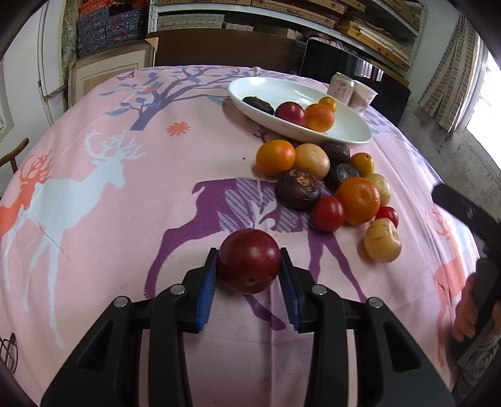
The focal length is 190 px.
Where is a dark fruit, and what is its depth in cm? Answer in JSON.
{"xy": [247, 266], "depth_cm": 9.5}
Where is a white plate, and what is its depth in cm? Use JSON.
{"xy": [348, 129], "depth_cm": 30.7}
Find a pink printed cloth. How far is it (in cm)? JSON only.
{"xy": [141, 180], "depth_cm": 16.4}
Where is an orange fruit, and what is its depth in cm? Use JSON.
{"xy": [357, 194], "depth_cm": 15.1}
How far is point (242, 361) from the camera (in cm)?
8.9
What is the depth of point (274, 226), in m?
0.16
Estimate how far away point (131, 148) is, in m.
0.19
